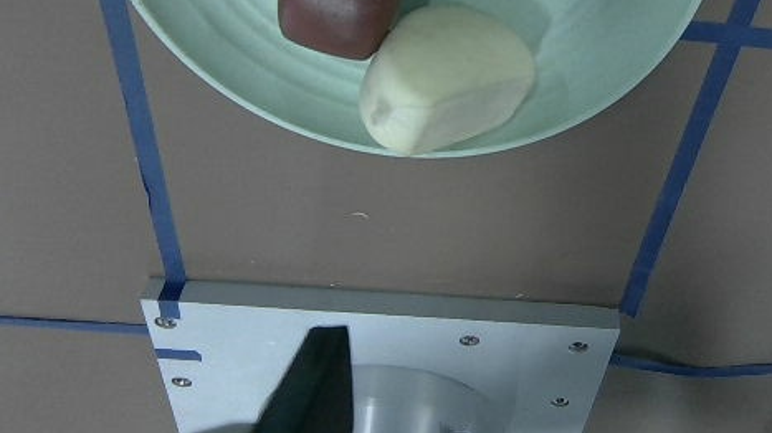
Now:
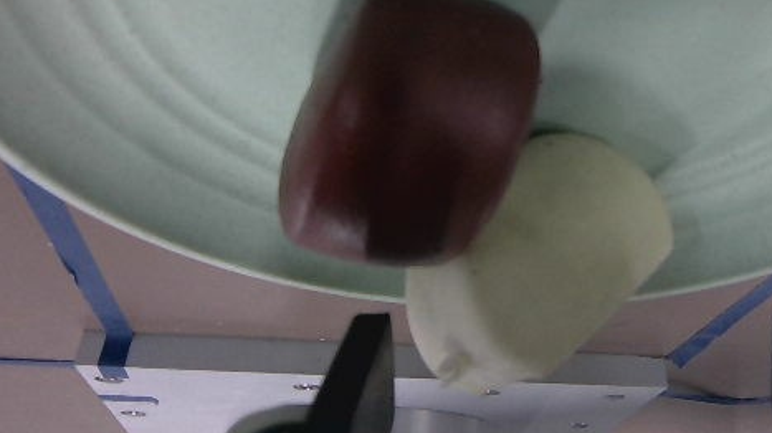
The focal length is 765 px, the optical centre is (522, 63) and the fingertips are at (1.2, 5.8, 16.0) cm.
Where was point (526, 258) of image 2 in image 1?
[424, 46]
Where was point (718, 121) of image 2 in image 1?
out of view
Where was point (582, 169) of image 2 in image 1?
[468, 18]
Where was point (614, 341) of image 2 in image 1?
[567, 282]
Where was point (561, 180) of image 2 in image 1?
[453, 20]
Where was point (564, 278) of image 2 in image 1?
[448, 59]
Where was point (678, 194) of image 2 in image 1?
[550, 63]
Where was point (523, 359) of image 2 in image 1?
[418, 92]
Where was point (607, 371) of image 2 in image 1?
[569, 316]
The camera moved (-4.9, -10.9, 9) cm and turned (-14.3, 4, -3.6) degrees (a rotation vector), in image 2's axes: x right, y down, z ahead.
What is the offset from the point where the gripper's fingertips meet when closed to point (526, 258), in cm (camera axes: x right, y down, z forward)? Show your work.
In image 1: (424, 46)
Lens distortion: small
Corrected for the turn = (424, 46) rotated by (14.3, -4, 3.6) degrees = (371, -160)
Shift in y = -160 − 258 = -418 px
Pixels from centre = -160 − 63 = -223 px
Depth = (focal length × move down − pixels from centre × move ahead) / shift = (765 × (-10.9) − (-223) × 9) / (-418) = (-8338.5 − (-2007)) / (-418) = -6331.5 / (-418) = 15.1 cm
Right of the camera = (x − centre x) × depth / focal length = (526 − 522) × 15.1 / 765 = 0.1 cm
Down from the camera = (y − centre y) × depth / focal length = (258 − 63) × 15.1 / 765 = 3.8 cm
Offset = (right, down, depth) − fingertips = (0.1, 3.8, 15.1) − (1.2, 5.8, 16.0) = (-1.1, -2.0, -0.9) cm
Is that point where the fingertips would close? no
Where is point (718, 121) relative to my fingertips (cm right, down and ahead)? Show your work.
In image 1: out of view, so can't triangulate
Depth by eye ≈ 18.1 cm
Right of the camera = (x − centre x) × depth / focal length = (718 − 522) × 18.1 / 765 = 4.6 cm
Down from the camera = (y − centre y) × depth / focal length = (121 − 63) × 18.1 / 765 = 1.4 cm
Offset = (right, down, depth) − fingertips = (4.6, 1.4, 18.1) − (1.2, 5.8, 16.0) = (3.4, -4.4, 2.1) cm
Is that point where the fingertips would close? no
